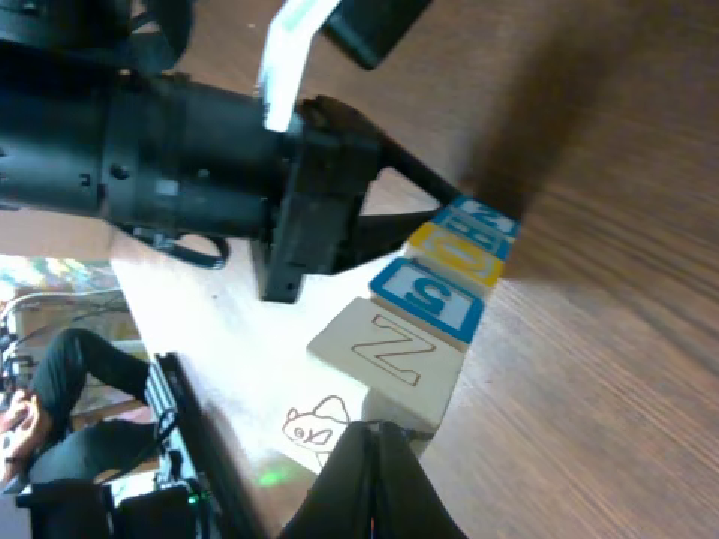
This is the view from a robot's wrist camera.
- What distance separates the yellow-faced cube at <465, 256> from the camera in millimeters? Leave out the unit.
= 173
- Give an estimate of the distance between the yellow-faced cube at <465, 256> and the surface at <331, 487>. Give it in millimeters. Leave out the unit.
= 119
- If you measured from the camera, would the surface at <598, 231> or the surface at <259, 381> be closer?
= surface at <598, 231>
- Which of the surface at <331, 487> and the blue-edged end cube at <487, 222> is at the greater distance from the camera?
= blue-edged end cube at <487, 222>
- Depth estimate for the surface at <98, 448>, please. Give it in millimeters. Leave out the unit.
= 1459
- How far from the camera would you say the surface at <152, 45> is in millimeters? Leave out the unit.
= 156
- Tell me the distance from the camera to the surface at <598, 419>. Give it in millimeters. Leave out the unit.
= 188
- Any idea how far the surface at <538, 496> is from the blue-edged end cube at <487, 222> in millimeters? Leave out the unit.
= 121
